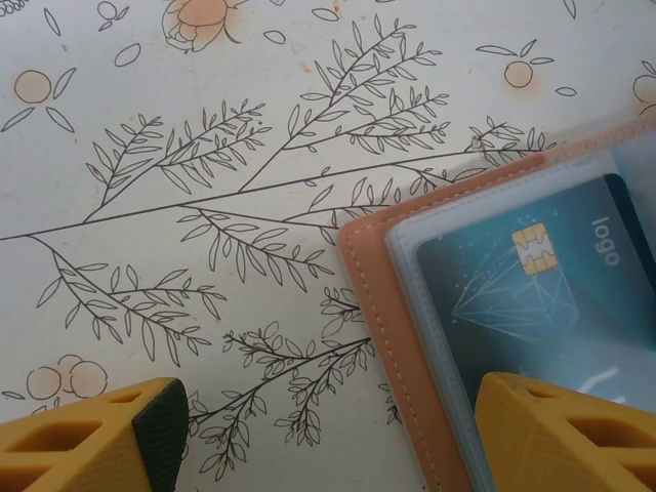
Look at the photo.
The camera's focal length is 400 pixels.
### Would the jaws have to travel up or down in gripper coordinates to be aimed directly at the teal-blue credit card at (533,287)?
up

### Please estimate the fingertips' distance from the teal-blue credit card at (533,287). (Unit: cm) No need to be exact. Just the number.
5

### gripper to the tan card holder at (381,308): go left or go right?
right

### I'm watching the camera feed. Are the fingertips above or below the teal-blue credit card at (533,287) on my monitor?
below

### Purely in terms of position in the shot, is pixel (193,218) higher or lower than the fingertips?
higher

